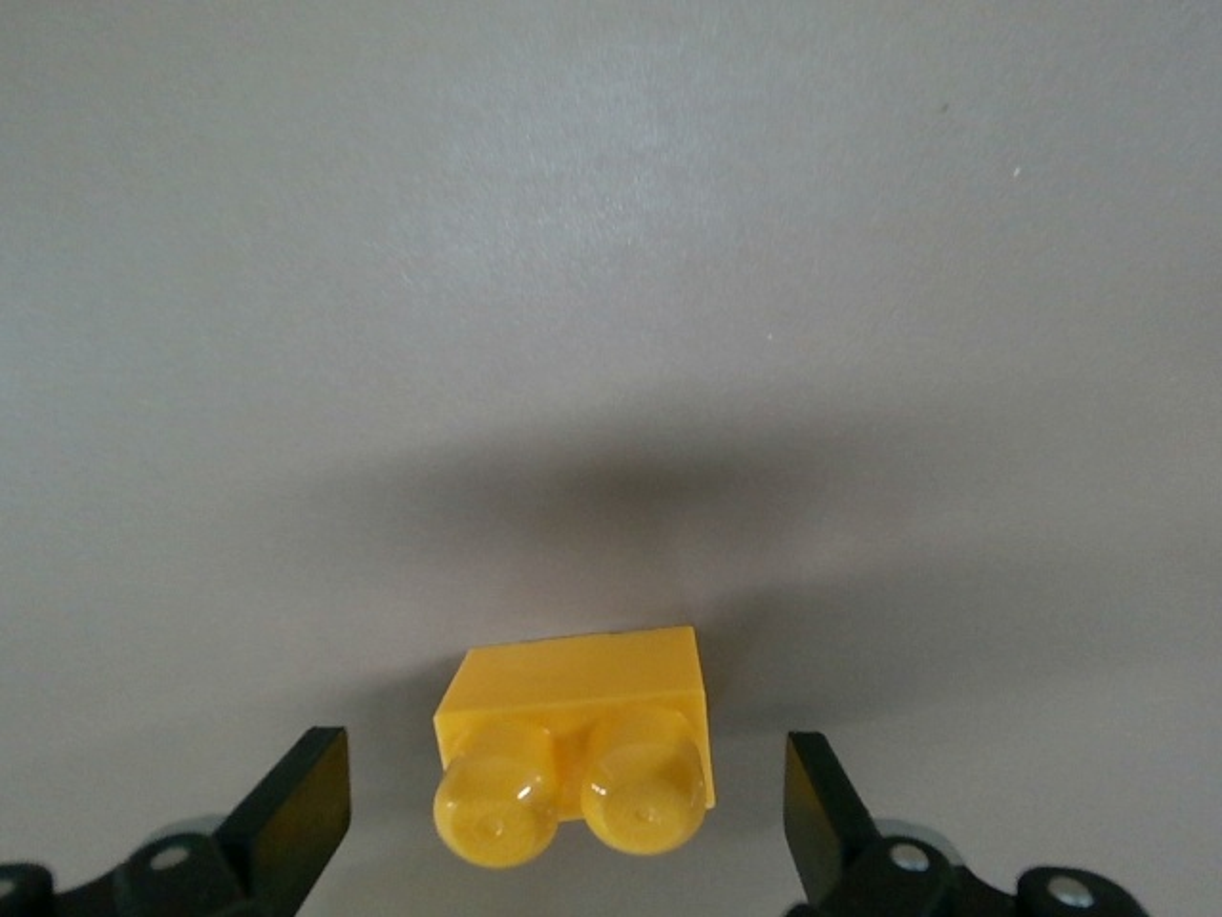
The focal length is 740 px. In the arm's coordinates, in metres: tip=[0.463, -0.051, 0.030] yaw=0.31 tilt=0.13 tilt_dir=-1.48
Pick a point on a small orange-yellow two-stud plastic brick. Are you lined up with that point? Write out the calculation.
Small orange-yellow two-stud plastic brick: at (569, 726)
Going straight down, the gripper lands at: (572, 734)
Error right in the picture ≈ -0.001 m
Error up in the picture ≈ 0.001 m
Picture right, in the arm's axes = (cos(yaw), sin(yaw)) = (cos(0.31), sin(0.31)) = (0.952, 0.305)
Picture up, in the arm's axes = (-sin(yaw), cos(yaw)) = (-0.305, 0.952)
Move = error right × picture right + error up × picture up = -0.001 × (0.952, 0.305) + 0.001 × (-0.305, 0.952) = (-0.001, 0.001) m
New position = tip + move = (0.463, -0.051) + (-0.001, 0.001) = (0.462, -0.050) m
Distance to move = √((-0.001)² + 0.001²) = 0.001 m
Lined up (within 0.02 m)? 0.001 < 0.02, so yes
